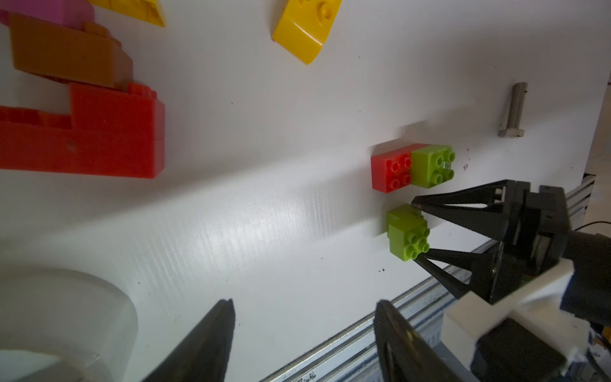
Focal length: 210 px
Q1. Which lies at the greater depth: point x=121, y=40 or point x=168, y=360?
A1. Point x=121, y=40

Q2. What distance is there between point x=231, y=235 and point x=441, y=286? Answer in cm.
A2. 31.2 centimeters

Q3. More than 9 centimeters between the camera and point x=73, y=184? Reply YES or NO.
A3. YES

Q4. Depth to point x=269, y=194, please. Answer in cm.
A4. 17.2 centimeters

Q5. Measure how far point x=121, y=40 and point x=168, y=360 are from each other. Answer in cm.
A5. 15.0 centimeters

Q6. Of point x=441, y=286 and point x=231, y=235, which one is farther from the camera?
A6. Point x=441, y=286

